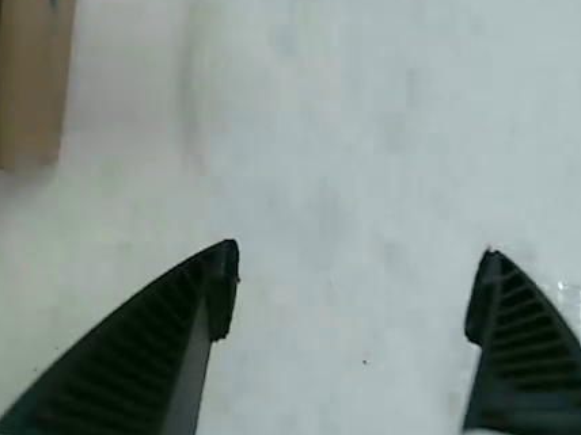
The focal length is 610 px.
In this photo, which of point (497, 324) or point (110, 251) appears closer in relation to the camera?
point (497, 324)

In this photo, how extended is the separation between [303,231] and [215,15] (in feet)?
0.270

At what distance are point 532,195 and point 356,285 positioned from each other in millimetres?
72

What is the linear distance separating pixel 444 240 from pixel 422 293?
0.069 feet

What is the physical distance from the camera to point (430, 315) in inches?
8.96

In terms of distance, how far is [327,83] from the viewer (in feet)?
0.707

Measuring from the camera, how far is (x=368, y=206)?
22.1 cm

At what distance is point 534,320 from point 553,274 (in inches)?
5.24

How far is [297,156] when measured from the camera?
0.715ft

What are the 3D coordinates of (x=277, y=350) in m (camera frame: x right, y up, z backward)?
(-0.005, -0.049, -0.225)

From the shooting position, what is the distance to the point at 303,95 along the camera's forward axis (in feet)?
0.708

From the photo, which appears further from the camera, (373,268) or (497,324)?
(373,268)

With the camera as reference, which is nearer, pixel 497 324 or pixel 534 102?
pixel 497 324

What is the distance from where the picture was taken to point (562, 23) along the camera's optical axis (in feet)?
0.722

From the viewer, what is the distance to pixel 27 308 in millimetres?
217

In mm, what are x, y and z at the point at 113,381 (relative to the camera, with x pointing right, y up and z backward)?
(-27, -25, -95)

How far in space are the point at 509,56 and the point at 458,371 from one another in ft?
0.385

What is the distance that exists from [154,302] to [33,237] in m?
0.119

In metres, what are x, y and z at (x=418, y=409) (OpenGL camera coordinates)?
(0.048, -0.072, -0.232)

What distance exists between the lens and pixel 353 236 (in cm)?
22.2

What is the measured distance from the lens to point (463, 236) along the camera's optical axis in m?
0.225
